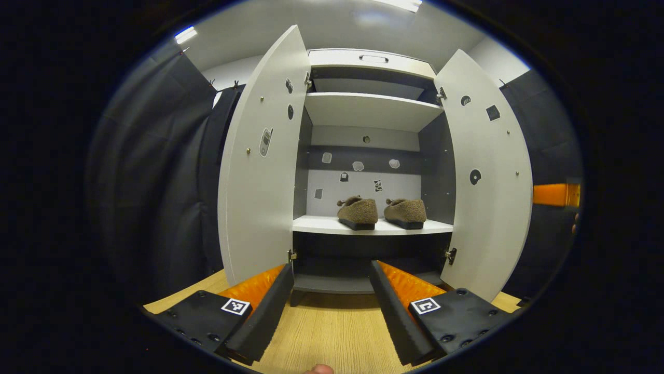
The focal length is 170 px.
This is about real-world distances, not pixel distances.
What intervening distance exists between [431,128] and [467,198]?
0.362 m

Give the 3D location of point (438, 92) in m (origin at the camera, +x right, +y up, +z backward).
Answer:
(0.379, 0.389, -0.397)

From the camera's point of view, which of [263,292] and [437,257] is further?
[437,257]

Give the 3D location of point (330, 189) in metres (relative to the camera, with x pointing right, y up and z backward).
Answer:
(-0.002, 0.000, -0.697)

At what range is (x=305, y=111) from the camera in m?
0.545

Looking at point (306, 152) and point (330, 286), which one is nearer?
point (330, 286)

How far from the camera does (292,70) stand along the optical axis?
0.303 meters

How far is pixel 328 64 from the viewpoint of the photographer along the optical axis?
44.0 centimetres

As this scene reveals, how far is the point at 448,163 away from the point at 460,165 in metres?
0.077

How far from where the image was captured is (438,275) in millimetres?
423

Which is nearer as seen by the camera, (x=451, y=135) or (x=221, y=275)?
(x=451, y=135)

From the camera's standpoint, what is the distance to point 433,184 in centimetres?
55.4

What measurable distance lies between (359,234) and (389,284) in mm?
310

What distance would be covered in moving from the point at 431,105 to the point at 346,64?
34.1 centimetres

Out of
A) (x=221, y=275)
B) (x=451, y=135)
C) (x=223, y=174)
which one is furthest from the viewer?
(x=221, y=275)

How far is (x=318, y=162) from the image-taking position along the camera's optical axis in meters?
0.698

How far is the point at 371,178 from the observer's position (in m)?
0.687

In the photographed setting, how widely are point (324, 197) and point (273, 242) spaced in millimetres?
422

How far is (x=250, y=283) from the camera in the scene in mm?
96

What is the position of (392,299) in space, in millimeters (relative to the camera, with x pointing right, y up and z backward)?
(40, -82, -81)

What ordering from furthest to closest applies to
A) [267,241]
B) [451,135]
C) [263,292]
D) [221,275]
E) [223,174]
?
[221,275], [451,135], [267,241], [223,174], [263,292]

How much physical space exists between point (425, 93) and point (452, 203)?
20.37 inches

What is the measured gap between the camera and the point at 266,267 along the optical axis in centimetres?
25.4
